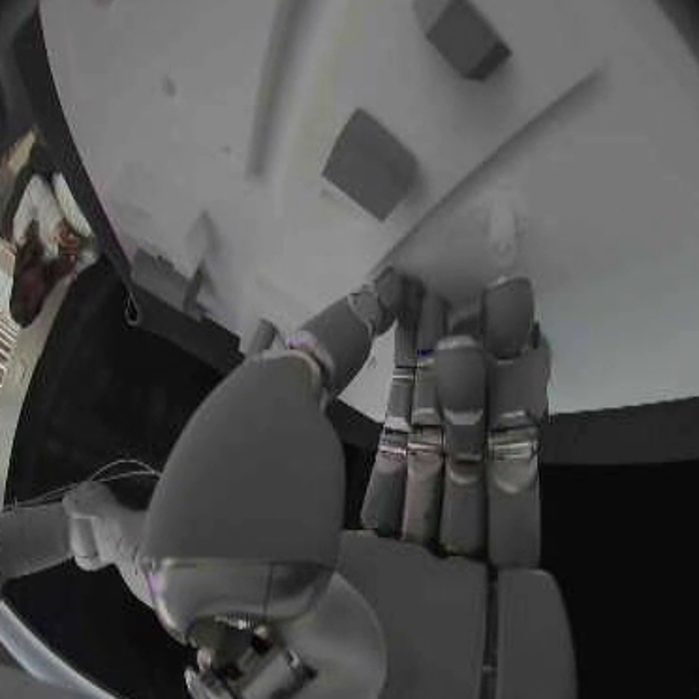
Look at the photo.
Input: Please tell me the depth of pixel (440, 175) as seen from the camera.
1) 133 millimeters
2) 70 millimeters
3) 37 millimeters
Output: 2
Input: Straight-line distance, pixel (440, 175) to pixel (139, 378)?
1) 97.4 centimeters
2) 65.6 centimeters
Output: 2
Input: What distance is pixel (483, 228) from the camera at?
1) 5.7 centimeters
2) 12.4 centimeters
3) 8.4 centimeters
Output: 3
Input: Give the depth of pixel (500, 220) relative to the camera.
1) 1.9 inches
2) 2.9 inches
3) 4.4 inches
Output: 2
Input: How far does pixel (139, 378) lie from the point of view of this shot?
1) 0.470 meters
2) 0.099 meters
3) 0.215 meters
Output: 1
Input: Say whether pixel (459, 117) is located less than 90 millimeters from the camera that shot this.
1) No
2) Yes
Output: 2
